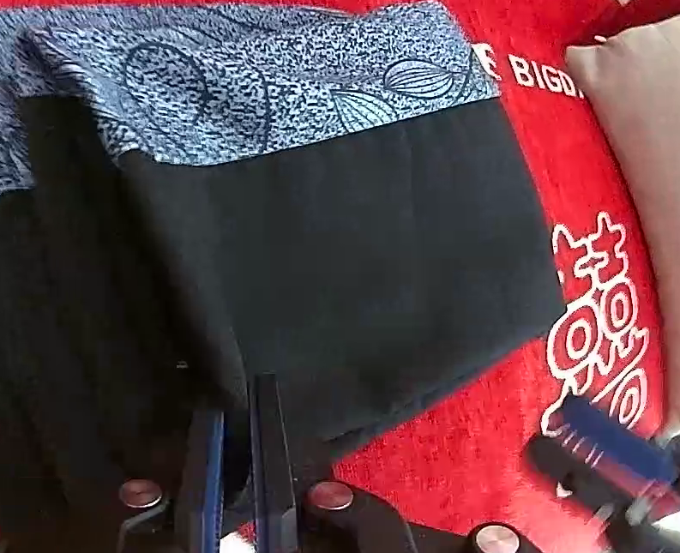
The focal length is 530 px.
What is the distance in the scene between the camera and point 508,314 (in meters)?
0.21

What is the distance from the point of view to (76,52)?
127 millimetres

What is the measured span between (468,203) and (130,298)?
0.13 m

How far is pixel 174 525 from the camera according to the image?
7.3cm

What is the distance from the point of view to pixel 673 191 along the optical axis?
1.312ft

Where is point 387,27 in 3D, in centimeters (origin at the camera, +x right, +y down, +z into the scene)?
(2.3, -10.1, 19.9)

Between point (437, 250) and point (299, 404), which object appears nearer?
point (299, 404)

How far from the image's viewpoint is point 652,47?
386mm

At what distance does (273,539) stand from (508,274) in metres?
0.16

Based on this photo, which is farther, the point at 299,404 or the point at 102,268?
the point at 299,404

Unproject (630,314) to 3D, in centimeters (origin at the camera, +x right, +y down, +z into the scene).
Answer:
(24.0, 3.2, 38.5)

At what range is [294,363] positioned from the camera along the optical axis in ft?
0.52

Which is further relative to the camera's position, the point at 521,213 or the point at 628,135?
the point at 628,135

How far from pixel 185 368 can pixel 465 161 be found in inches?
5.37

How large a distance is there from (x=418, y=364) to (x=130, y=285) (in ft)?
0.33

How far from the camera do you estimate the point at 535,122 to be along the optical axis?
0.35 metres

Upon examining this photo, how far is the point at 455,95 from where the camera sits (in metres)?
0.21
